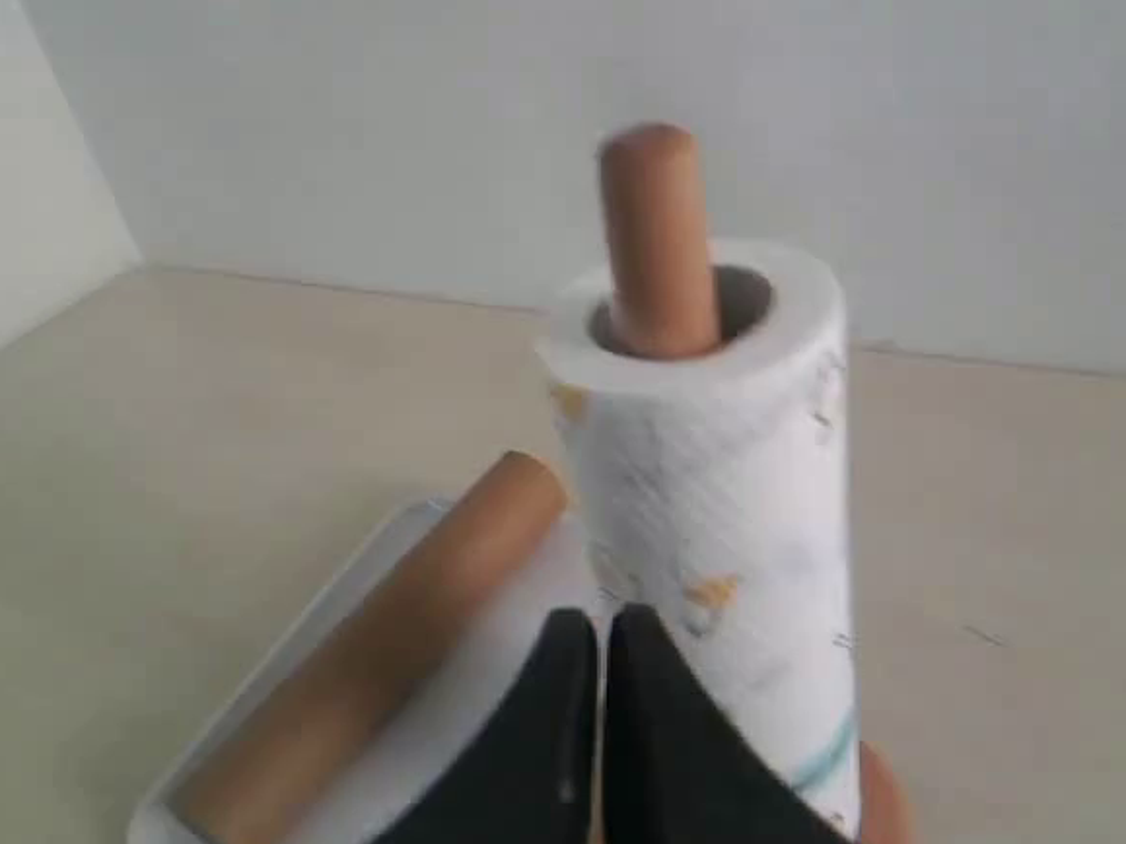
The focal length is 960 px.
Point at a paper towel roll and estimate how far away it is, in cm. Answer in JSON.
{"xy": [704, 459], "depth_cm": 24.0}
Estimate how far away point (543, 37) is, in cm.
67.0
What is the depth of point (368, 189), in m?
0.848
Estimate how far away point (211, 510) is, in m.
0.690
